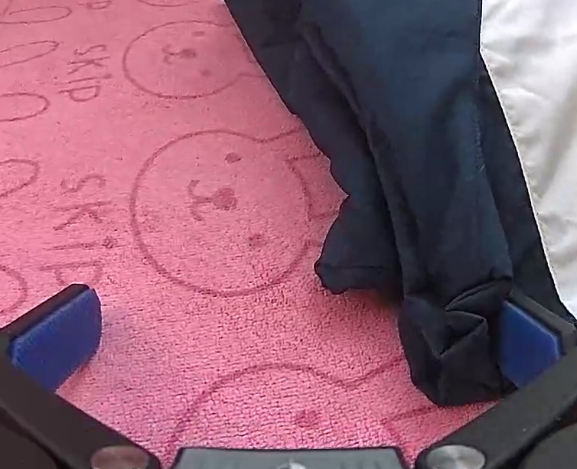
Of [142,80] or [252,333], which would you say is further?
[142,80]

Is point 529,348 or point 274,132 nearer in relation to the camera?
point 529,348

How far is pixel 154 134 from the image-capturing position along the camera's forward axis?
214 mm

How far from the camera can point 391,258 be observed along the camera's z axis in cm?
15.5

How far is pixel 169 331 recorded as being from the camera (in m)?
0.153

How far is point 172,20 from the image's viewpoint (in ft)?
0.939

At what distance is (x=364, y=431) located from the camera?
0.134m

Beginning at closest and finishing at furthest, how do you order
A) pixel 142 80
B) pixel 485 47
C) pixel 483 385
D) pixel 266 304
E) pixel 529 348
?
pixel 529 348 < pixel 483 385 < pixel 266 304 < pixel 485 47 < pixel 142 80

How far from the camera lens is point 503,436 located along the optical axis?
0.218ft

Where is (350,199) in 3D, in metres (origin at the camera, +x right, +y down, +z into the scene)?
(0.018, -0.010, 0.163)

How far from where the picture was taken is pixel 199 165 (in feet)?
0.661

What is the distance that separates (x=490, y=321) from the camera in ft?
0.435

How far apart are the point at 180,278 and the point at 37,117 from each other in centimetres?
10.9

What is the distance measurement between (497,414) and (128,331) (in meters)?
0.108

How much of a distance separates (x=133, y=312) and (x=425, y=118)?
0.328 feet

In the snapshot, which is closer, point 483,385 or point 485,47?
point 483,385

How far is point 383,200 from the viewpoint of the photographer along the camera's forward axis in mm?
158

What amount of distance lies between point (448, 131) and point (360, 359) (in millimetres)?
69

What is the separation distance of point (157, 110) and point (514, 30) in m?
0.144

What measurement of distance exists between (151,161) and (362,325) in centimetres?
9.8

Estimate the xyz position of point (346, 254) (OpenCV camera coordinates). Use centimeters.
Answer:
(1.6, 0.6, 15.6)

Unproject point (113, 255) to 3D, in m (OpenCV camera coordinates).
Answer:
(-0.053, 0.007, 0.170)

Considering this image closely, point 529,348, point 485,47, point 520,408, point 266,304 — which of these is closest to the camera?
point 520,408
